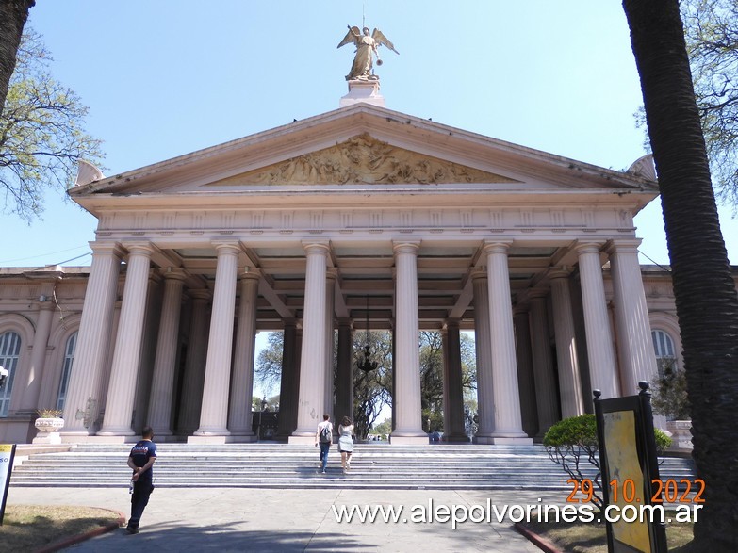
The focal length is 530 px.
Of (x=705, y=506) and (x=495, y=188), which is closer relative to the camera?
(x=705, y=506)

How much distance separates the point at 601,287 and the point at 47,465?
1778cm

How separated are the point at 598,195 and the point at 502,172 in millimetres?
3444

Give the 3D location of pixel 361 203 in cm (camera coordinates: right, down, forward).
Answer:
(-27, -264, 1923)

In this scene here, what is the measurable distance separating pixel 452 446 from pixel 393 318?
1315cm

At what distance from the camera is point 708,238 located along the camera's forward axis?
625 cm

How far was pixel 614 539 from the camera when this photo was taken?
5.29 meters

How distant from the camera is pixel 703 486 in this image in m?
5.56

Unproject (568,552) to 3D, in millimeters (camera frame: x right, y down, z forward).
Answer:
(2378, 3286, 6301)

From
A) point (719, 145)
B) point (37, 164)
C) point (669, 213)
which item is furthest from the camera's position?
point (37, 164)

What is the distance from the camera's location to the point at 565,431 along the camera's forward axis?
347 inches

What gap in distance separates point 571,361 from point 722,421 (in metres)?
16.4

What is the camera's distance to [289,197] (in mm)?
19094

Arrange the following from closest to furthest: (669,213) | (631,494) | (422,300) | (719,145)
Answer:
(631,494) → (669,213) → (719,145) → (422,300)

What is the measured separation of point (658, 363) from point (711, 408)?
2203cm

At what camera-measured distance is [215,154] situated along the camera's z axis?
768 inches

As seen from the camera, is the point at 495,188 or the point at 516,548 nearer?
the point at 516,548

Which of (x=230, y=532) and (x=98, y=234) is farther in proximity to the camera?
(x=98, y=234)

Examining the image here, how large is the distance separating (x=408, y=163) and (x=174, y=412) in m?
16.5

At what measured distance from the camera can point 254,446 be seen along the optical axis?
16484 millimetres

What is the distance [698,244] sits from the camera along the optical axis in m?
6.23

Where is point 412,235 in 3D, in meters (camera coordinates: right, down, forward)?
(1.55, -1.45, 18.95)

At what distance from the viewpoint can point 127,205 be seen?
64.0 feet
